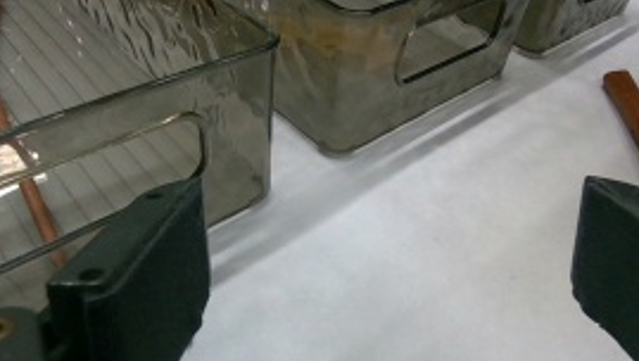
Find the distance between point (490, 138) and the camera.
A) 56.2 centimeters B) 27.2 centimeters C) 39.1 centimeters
B)
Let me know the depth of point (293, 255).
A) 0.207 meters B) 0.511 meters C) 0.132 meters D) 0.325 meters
A)
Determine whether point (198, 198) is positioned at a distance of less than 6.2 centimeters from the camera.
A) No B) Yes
A)
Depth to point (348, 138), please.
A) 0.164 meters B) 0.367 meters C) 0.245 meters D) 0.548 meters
C)
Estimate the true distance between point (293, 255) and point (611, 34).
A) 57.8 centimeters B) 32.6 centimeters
B)
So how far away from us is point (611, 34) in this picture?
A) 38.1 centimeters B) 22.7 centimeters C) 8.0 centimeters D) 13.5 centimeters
A)
